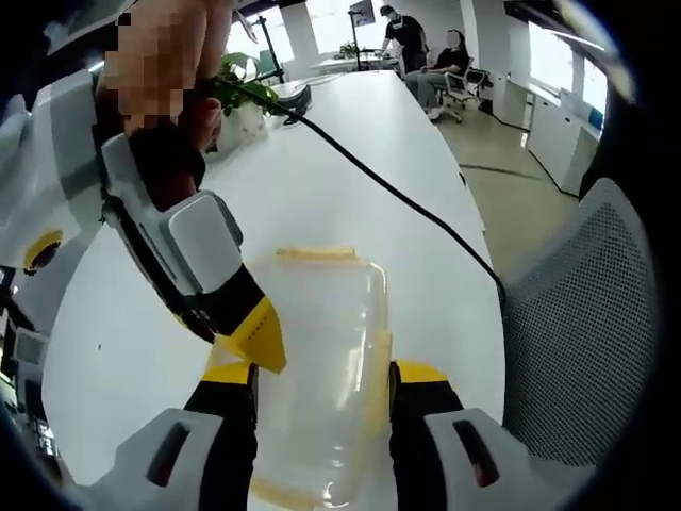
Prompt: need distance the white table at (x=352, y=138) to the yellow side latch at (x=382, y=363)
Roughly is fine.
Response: Around 432 mm.

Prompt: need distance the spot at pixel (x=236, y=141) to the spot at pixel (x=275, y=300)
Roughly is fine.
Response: Around 510 mm.

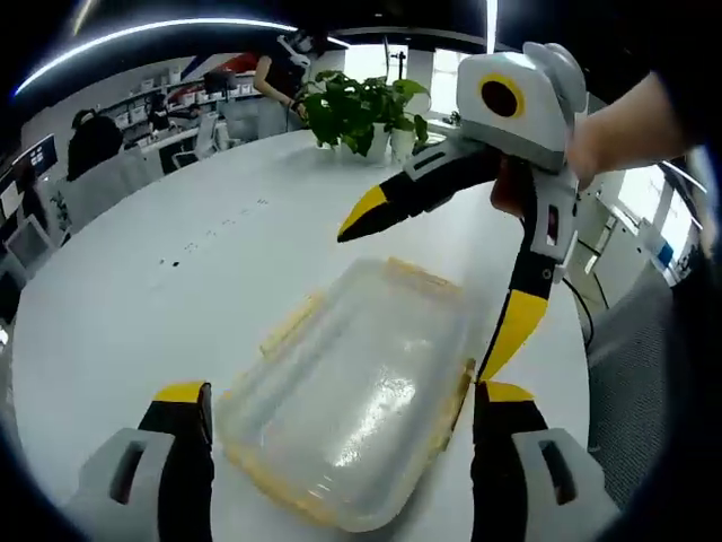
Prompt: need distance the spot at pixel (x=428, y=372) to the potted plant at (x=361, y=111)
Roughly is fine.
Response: Around 582 mm.

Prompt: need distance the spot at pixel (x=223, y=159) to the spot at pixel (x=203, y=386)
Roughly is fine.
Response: Around 867 mm.

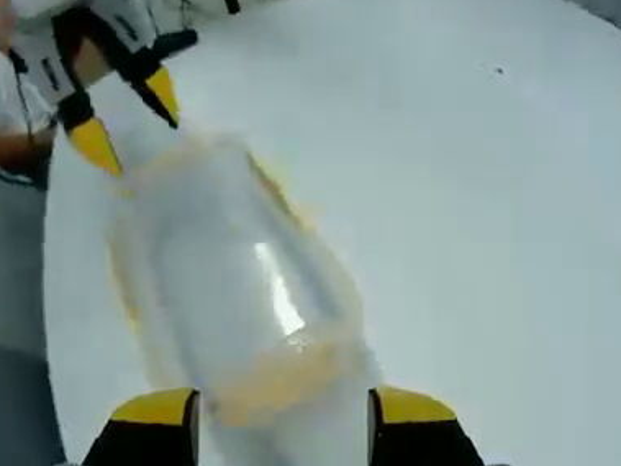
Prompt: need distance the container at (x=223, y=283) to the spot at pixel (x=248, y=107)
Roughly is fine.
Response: Around 224 mm.

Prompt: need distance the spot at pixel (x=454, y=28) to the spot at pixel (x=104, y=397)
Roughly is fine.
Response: Around 649 mm.

